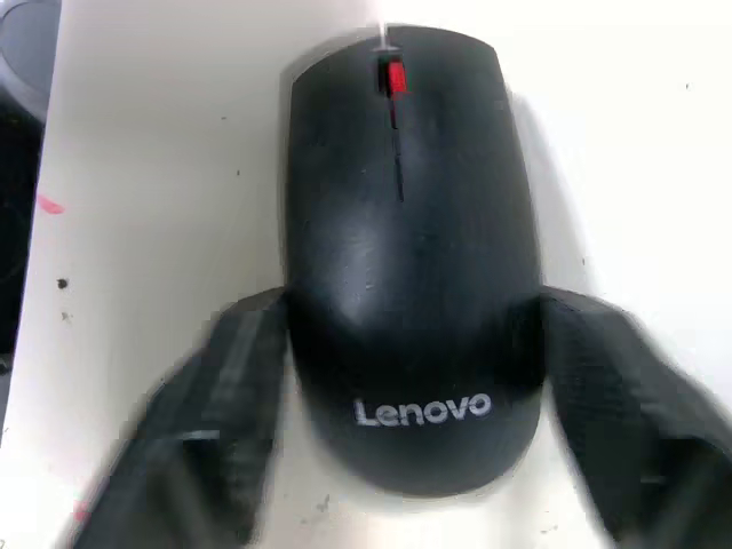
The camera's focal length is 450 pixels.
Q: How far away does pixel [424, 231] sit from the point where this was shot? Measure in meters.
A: 0.088 meters.
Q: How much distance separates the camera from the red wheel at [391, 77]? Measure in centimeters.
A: 9.7 centimeters.
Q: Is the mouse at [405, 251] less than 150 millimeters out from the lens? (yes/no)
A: Yes.
